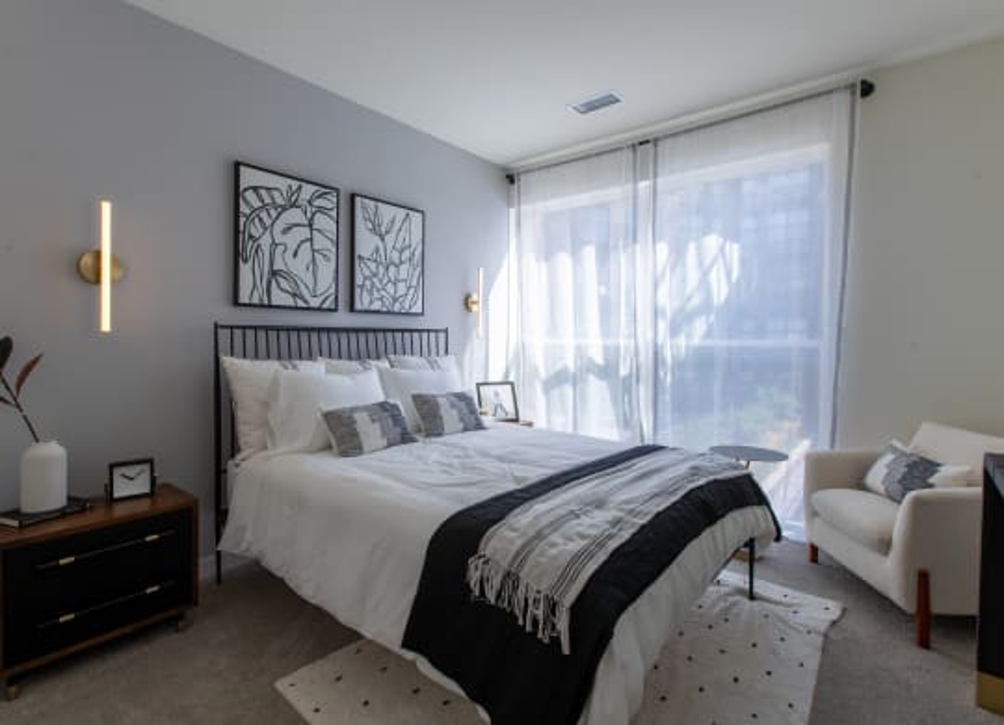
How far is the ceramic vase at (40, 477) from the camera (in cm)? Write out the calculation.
Opposite edges: (43, 440), (43, 513)
True size ≈ 28.1 cm
Size in pixels = 513 − 440 = 73 px
Focal length ≈ 510 px
Distance = focal length × true size / size in pixels = 510 × 28.1 / 73 = 196.3 cm
